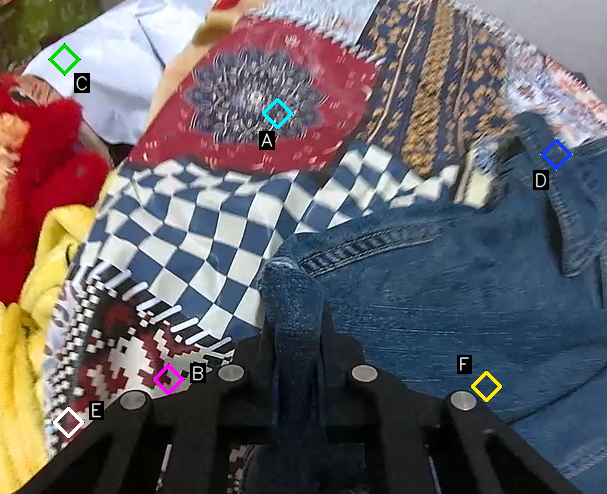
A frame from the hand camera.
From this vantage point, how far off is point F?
I'd estimate 0.130 metres.

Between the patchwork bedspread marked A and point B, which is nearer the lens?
Point B is closer.

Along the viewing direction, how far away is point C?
Maybe 0.328 metres.

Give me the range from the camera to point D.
Roughly 0.148 metres.

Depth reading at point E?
0.089 metres from the camera.

